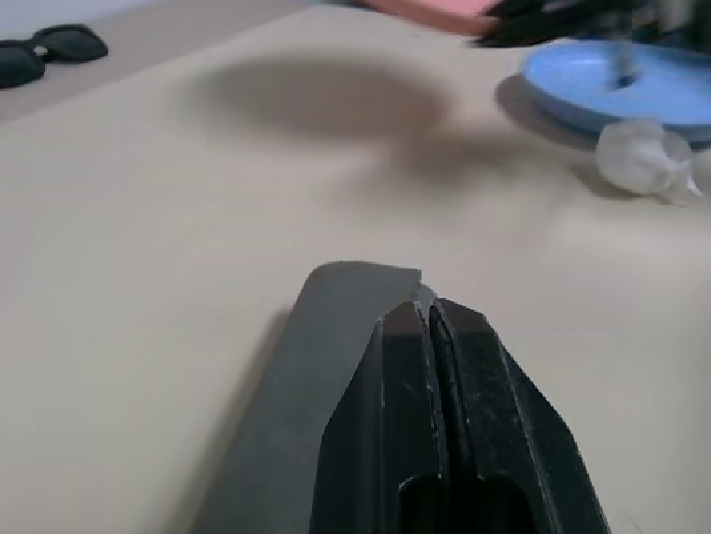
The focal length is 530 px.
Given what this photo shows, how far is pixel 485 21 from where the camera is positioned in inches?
11.13

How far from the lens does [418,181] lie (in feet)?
1.097

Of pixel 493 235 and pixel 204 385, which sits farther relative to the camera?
pixel 493 235

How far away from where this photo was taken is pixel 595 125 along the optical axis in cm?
37.3

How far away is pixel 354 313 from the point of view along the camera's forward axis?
0.201 meters

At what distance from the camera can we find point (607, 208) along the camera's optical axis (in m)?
0.309

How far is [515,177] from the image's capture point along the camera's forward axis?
0.337 metres

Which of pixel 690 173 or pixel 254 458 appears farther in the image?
pixel 690 173

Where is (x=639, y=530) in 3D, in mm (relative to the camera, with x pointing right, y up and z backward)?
(93, -86, -165)

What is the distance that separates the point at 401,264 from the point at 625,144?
163 millimetres

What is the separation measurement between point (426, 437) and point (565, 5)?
0.278 meters

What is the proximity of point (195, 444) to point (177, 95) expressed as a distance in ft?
1.135

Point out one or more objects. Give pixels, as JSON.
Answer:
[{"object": "light blue plate", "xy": [642, 84]}]

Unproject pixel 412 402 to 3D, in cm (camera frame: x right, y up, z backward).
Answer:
(0.7, -1.7, -6.5)

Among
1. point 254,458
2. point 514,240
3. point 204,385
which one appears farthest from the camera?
point 514,240

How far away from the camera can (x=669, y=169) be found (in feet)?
1.010

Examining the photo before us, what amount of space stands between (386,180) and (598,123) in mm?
166

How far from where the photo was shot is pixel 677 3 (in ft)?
0.831
